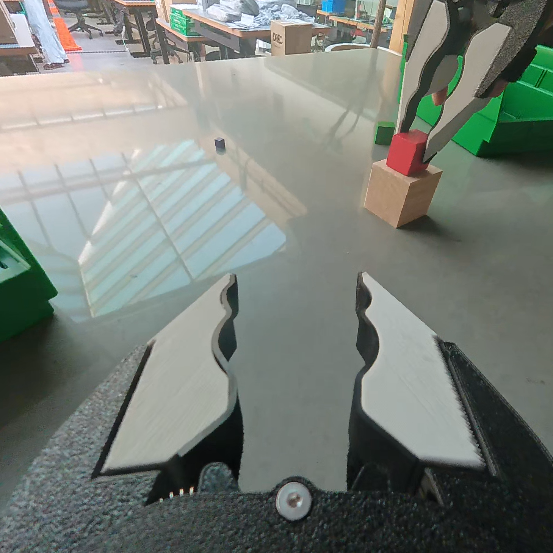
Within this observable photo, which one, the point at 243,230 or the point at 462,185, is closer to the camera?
the point at 243,230

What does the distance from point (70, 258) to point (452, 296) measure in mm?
340

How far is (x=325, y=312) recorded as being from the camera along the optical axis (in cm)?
24.1

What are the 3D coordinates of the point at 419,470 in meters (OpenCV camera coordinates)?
(0.029, 0.040, 0.056)

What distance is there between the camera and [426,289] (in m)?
0.256

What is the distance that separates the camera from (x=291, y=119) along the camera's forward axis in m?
0.561

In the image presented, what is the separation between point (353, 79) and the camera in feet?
2.500

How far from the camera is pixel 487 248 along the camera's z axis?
29.5 centimetres

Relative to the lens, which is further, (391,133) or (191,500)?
(391,133)

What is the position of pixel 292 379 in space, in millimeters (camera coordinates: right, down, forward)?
(12, 71, 198)

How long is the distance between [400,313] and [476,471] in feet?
0.182

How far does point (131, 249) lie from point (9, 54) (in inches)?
92.39

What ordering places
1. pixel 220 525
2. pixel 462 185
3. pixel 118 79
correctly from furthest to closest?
pixel 118 79 > pixel 462 185 > pixel 220 525

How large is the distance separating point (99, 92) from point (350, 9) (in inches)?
215.19

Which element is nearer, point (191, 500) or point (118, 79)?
point (191, 500)

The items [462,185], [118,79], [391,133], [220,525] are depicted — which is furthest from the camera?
[118,79]

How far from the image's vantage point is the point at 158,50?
208.94 inches

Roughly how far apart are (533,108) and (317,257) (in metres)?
0.562

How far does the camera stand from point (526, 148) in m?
0.451

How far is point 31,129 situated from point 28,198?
218 mm

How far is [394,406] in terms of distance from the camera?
0.224 ft

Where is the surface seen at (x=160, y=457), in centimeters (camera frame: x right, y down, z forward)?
(-2.3, 3.7, 6.1)

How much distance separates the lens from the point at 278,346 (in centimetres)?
21.8
